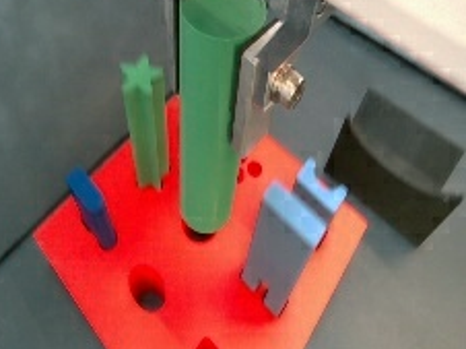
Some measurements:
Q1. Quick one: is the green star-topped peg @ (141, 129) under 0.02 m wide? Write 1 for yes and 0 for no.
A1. 0

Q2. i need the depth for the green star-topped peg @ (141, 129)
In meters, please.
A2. The depth is 0.281 m.

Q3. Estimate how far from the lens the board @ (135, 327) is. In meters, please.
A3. 0.267 m.

